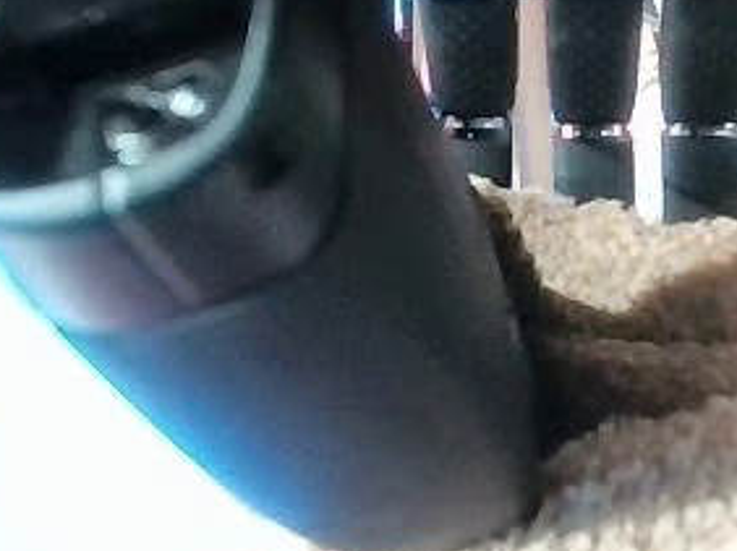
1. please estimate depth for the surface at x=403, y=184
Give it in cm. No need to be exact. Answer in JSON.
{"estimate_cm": 5}
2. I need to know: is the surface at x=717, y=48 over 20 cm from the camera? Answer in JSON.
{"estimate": false}
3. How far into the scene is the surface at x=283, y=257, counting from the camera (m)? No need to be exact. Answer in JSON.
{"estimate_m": 0.05}
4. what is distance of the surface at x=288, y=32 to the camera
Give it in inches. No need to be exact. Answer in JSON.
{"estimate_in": 2}
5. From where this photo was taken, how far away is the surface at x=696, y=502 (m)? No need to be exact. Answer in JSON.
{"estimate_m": 0.07}
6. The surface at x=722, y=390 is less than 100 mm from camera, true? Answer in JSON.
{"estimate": true}
